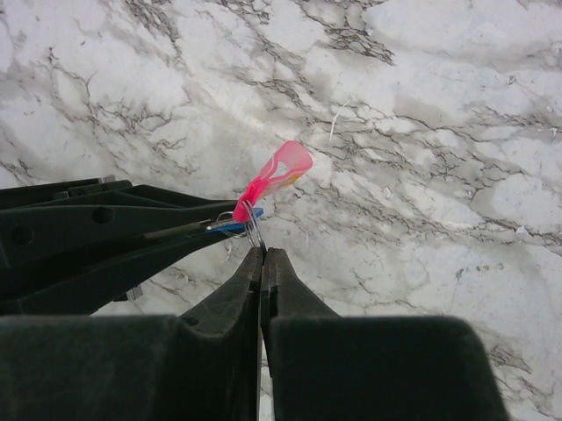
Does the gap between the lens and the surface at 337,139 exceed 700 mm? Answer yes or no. no
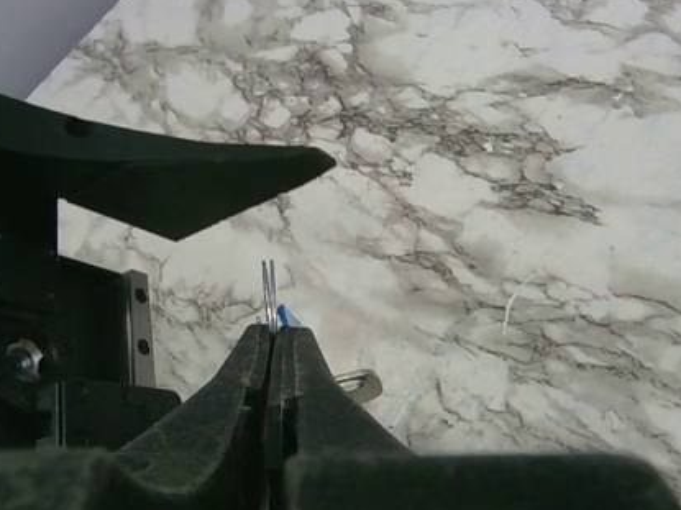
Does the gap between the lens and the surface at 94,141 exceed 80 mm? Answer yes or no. yes
